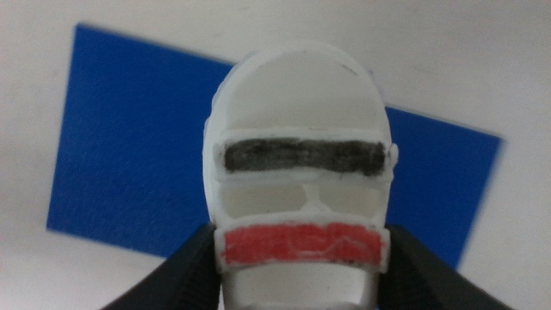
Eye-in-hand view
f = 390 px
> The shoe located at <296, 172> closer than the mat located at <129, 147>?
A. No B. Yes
B
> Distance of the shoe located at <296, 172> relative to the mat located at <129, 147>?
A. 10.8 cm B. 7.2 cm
A
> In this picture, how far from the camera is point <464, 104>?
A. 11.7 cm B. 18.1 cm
B
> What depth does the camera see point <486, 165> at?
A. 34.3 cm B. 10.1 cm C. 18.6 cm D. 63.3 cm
C
